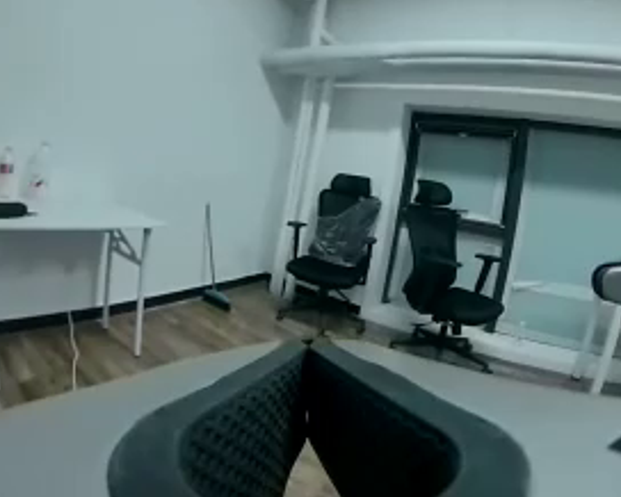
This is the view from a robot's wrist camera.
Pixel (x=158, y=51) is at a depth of 1.841m.
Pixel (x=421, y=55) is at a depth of 2.024m.
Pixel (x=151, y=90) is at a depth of 1.899m.
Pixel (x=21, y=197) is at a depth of 1.438m.
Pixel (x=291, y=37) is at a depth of 2.927m.
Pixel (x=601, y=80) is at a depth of 1.897m.
